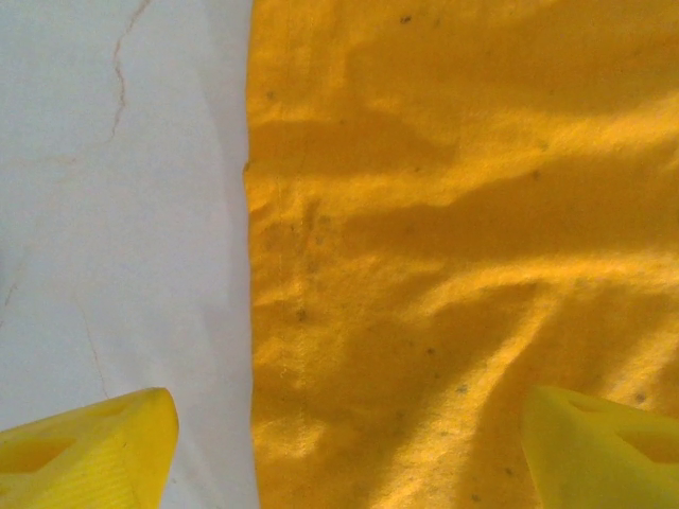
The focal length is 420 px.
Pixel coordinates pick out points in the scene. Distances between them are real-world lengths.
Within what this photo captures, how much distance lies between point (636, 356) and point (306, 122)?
125 mm

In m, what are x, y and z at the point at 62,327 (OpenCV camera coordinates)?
(-0.121, 0.032, 0.180)

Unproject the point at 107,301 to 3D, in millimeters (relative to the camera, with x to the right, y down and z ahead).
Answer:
(-96, 20, 171)

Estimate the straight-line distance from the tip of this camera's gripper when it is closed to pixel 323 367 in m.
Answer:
0.056

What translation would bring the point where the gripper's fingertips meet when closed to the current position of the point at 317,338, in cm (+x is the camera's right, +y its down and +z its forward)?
(-0.9, -0.5, 5.4)

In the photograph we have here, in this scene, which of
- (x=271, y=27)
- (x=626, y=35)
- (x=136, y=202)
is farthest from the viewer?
(x=136, y=202)

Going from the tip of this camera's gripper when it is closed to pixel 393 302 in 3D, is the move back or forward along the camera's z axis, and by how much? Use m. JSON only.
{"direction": "forward", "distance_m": 0.045}

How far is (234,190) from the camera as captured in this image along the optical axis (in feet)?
0.492

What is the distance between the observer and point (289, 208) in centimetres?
14.3

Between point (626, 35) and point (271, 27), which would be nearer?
point (626, 35)

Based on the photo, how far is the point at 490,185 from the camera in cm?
12.7

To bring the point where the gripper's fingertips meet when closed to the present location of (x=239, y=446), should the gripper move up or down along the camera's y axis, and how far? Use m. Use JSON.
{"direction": "down", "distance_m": 0.042}

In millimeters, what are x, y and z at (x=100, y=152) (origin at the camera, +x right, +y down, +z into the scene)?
(-94, -40, 162)

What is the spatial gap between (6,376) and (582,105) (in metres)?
0.256

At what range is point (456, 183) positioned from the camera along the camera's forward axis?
0.423 feet

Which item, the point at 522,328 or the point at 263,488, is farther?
the point at 263,488

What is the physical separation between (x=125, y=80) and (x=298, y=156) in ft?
0.249

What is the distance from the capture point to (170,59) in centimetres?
15.0

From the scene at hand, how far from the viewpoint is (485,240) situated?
12.9cm

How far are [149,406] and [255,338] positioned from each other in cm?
7.1

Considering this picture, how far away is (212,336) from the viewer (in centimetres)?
16.1

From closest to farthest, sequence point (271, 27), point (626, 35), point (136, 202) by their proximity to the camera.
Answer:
point (626, 35) < point (271, 27) < point (136, 202)

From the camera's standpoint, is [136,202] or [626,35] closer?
[626,35]

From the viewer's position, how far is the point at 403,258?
0.446 ft

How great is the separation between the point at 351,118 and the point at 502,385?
9.9 cm

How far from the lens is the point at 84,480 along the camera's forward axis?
0.209ft

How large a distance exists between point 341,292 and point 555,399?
0.076 m
